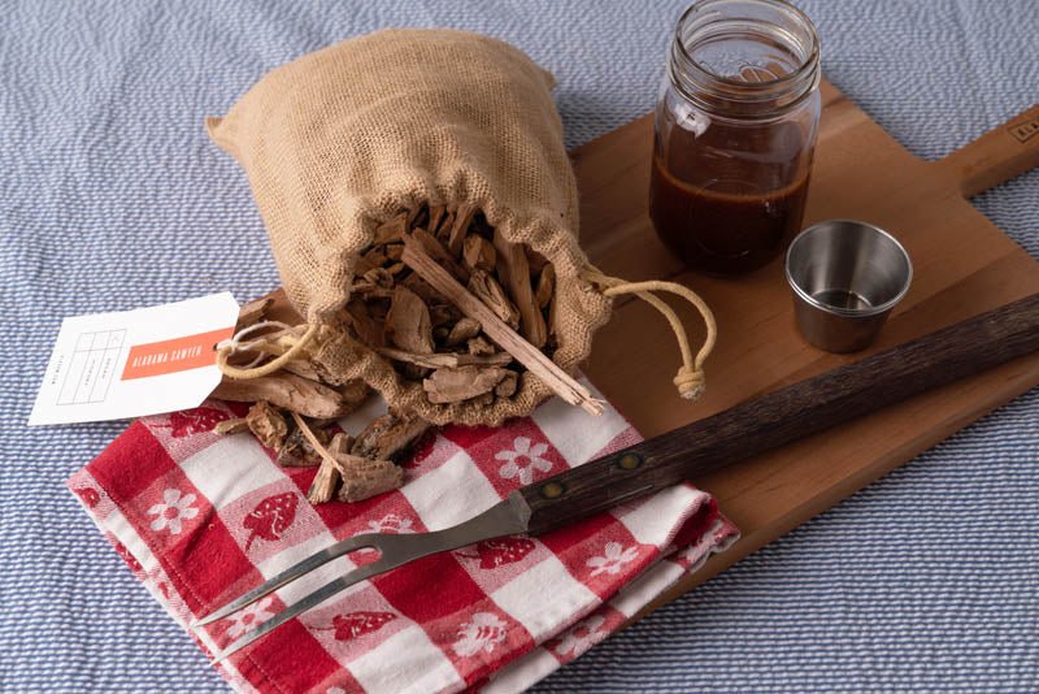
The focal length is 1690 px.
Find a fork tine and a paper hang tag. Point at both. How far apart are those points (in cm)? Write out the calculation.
Fork tine: at (291, 575), depth ≈ 75.0 cm
Paper hang tag: at (135, 361), depth ≈ 85.3 cm
Gap across the image ≈ 13.2 cm
Depth gap = 85.3 - 75.0 = 10.3 cm
Distance = √(gap across the image² + depth gap²) = √(13.2² + 10.3²) = 16.7 cm
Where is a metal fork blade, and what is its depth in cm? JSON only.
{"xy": [390, 559], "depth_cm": 75.8}
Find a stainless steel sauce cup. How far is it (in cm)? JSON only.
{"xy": [846, 282], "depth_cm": 87.0}
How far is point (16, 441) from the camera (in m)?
0.858
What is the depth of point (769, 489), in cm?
80.6
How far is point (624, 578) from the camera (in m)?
0.765
